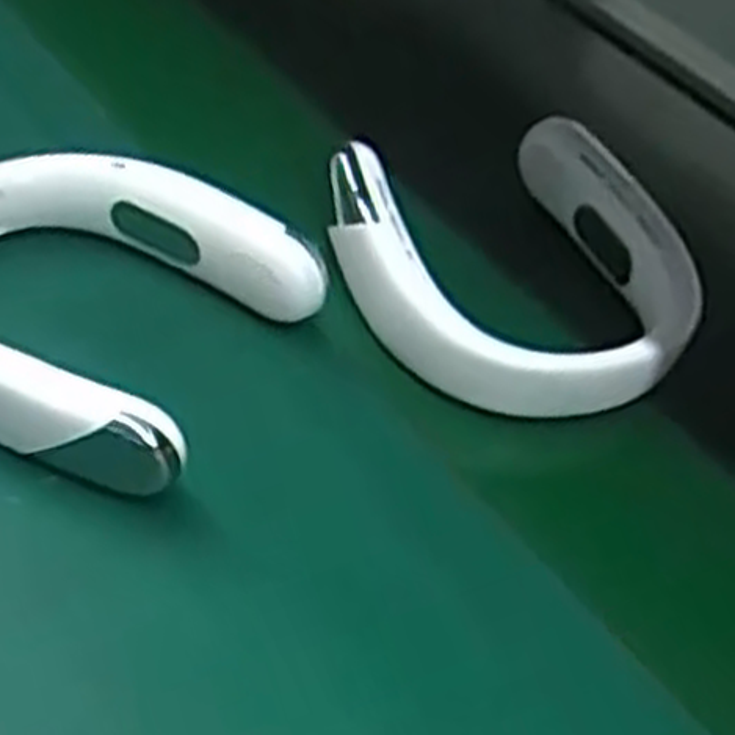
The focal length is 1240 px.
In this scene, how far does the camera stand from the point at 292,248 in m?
0.668

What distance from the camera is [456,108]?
221.2cm

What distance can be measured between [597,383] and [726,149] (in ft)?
4.777

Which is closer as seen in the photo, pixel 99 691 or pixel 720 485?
pixel 99 691

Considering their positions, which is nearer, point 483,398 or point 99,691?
point 99,691

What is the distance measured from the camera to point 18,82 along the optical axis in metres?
0.952

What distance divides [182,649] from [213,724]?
4.1 cm

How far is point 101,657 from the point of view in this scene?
0.528 m

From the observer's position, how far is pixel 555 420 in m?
0.711

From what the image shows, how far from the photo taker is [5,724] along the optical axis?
0.497 m

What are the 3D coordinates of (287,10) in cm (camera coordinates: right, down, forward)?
(-13.6, -57.4, 210.5)

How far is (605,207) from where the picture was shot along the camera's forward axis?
78.8 cm

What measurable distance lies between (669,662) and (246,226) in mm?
319

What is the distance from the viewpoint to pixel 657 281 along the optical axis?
72.3cm

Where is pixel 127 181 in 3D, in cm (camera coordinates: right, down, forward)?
(-13.4, -10.3, 69.7)

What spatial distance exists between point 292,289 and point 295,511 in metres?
0.131

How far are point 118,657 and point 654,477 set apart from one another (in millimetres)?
310

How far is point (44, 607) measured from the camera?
0.542 meters

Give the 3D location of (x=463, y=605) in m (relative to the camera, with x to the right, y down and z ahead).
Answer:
(0.046, 0.114, 0.594)
